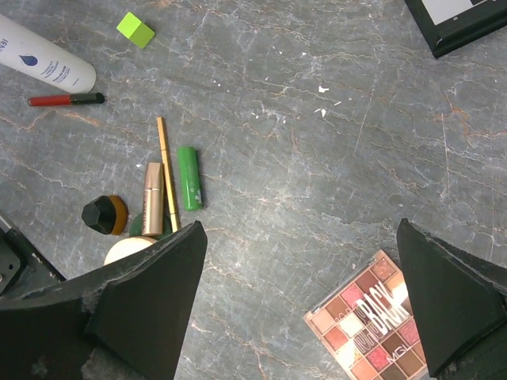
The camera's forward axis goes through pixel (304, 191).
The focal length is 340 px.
Q: vector from the fingertips to the eyeshadow palette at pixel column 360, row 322, camera axes (x right, y down, z forward), in cm?
A: (5.5, 10.6, 17.0)
Q: In cm, what is the displacement from the camera's optical center to the white bottle? Use the axes x right, y down, z forward.
A: (-28.3, -14.1, 32.0)
